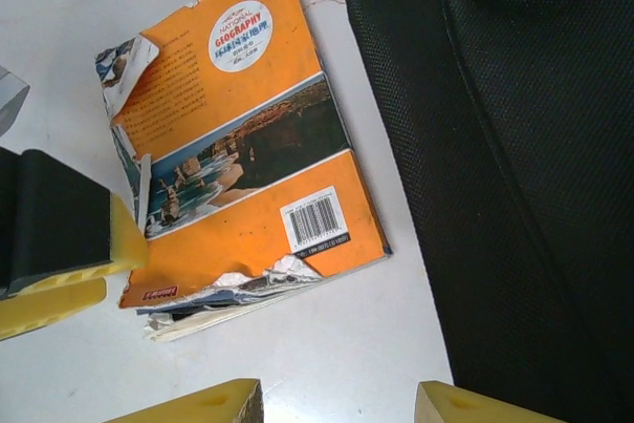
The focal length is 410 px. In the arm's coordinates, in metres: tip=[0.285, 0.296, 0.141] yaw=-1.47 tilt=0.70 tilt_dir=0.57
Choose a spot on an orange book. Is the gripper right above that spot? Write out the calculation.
Orange book: at (242, 178)
Going straight down, the gripper lands at: (426, 353)
Offset right in the picture: about -0.107 m
Offset up in the picture: about 0.102 m
Picture right, in the arm's axes = (cos(yaw), sin(yaw)) = (cos(-1.47), sin(-1.47)) = (0.101, -0.995)
Picture up, in the arm's axes = (-sin(yaw), cos(yaw)) = (0.995, 0.101)
Move = offset right * picture right + offset up * picture up = -0.107 * (0.101, -0.995) + 0.102 * (0.995, 0.101) = (0.091, 0.117) m
Goal = tip + move = (0.285, 0.296) + (0.091, 0.117) = (0.376, 0.413) m
Distance to move = sqrt(0.091^2 + 0.117^2) = 0.148 m
Lined up (within 0.02 m)? 0.148 >= 0.02, so no
